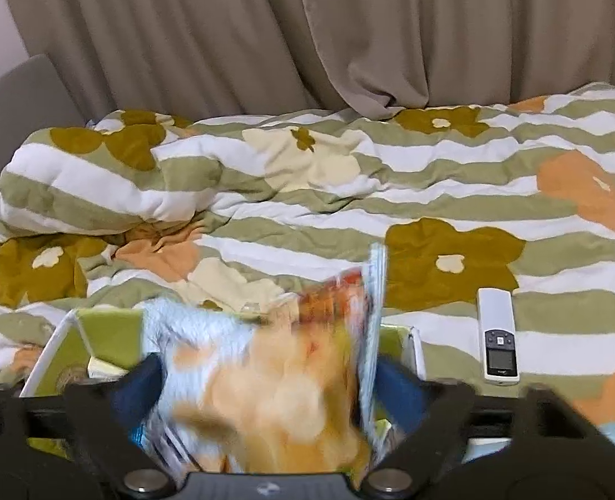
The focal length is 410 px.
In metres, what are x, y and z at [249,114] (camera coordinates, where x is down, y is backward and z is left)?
(-0.453, -1.319, 0.187)

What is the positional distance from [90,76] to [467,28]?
1.192 meters

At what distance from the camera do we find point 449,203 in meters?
0.780

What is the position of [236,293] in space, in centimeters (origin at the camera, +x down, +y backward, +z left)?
(7.4, -69.7, 12.1)

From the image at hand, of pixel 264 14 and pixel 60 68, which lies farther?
pixel 60 68

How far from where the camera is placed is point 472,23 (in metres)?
0.951

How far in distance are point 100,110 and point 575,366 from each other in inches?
58.88

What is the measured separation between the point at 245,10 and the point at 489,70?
2.369 feet

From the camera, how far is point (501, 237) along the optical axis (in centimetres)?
68.4

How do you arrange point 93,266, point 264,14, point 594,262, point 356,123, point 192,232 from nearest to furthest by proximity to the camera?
point 594,262 < point 93,266 < point 192,232 < point 356,123 < point 264,14

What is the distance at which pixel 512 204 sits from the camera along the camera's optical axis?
0.729 meters

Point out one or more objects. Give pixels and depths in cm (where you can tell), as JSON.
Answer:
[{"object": "white remote control", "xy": [499, 335], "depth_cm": 54.5}, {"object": "potato-chip bag", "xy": [273, 365]}, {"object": "quilt", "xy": [428, 187], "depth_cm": 83.0}]

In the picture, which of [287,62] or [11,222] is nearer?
[11,222]

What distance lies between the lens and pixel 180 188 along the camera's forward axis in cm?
78.2

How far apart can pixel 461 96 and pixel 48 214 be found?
112.1cm

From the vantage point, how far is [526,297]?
1.906 ft

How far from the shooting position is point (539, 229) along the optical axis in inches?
26.08

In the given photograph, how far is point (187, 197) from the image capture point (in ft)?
2.624
